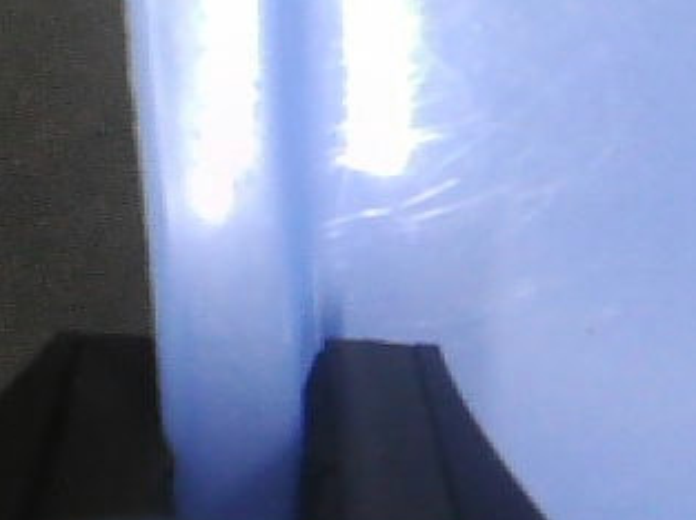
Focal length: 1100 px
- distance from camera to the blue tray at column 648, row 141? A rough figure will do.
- 0.15 m.
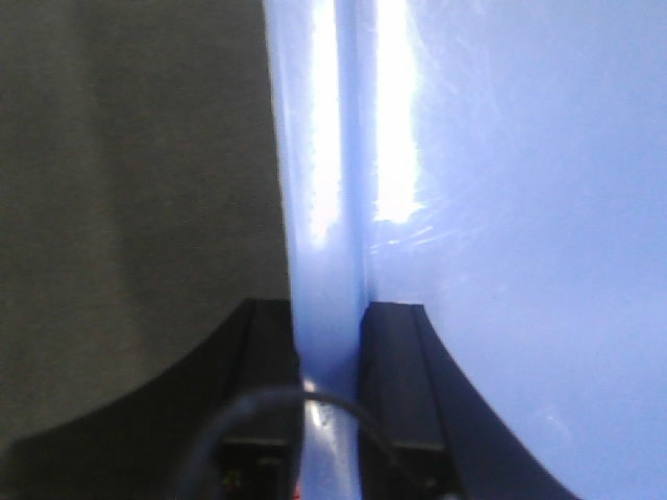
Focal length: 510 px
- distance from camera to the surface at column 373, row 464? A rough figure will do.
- 0.08 m.
